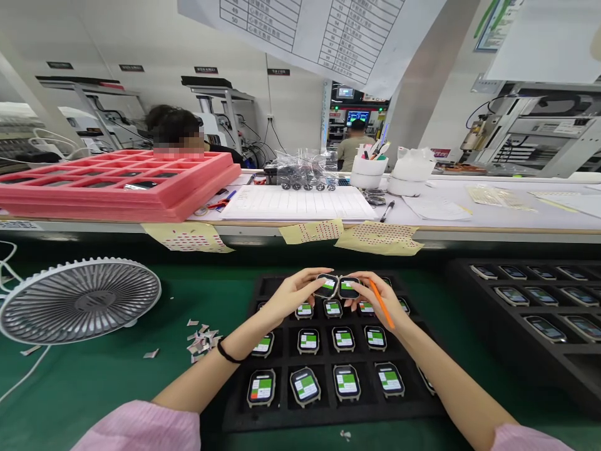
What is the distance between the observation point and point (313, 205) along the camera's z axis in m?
0.43

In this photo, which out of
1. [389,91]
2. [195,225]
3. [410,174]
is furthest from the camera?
[410,174]

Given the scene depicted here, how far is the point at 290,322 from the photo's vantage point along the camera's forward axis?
391 mm

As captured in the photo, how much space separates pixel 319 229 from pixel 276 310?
0.644 ft

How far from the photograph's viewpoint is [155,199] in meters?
0.34

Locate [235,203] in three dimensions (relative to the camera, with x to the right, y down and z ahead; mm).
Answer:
(-140, -61, 439)

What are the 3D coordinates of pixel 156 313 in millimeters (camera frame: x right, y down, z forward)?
(-317, 258, 457)

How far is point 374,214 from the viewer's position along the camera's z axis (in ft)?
1.33

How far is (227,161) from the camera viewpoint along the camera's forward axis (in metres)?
0.58

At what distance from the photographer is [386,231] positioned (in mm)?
386

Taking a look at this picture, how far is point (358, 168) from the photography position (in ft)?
1.74

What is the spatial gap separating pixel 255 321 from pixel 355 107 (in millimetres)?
2984

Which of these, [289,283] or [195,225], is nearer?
[289,283]

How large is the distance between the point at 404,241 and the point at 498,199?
361 mm

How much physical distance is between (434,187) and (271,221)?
1.715 feet

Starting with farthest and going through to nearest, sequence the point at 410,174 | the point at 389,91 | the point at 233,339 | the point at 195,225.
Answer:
the point at 410,174, the point at 195,225, the point at 233,339, the point at 389,91

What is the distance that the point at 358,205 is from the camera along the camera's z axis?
44.0cm

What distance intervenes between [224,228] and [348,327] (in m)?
0.35

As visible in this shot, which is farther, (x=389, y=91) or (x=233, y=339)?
(x=233, y=339)

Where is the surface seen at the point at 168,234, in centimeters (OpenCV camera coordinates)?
(-26.8, 2.6, 42.2)

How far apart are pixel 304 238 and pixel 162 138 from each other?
0.90 metres

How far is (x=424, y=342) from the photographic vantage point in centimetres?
27.1

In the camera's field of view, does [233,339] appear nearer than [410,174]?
Yes
